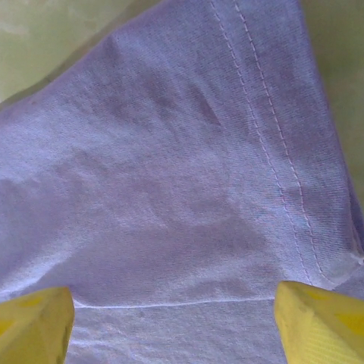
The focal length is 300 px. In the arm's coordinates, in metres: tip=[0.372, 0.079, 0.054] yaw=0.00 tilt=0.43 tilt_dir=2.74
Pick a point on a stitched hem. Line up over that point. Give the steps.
Stitched hem: pixel (278, 135)
Where the gripper would land: (208, 242)
Gap right in the image ~ 0.025 m
Gap up in the image ~ 0.047 m
Image right, in the arm's axes = (cos(yaw), sin(yaw)) = (cos(0.00), sin(0.00)) = (1.000, 0.000)
Image up, in the arm's axes = (-sin(yaw), cos(yaw)) = (0.000, 1.000)
Move = gap right * image right + gap up * image up = 0.025 * (1.000, 0.000) + 0.047 * (0.000, 1.000) = (0.025, 0.047) m
Goal = tip + move = (0.372, 0.079) + (0.025, 0.047) = (0.397, 0.126) m
Distance to move = sqrt(0.025**2 + 0.047**2) = 0.053 m
Lined up before the move (within 0.02 m)? 0.053 >= 0.02, so no
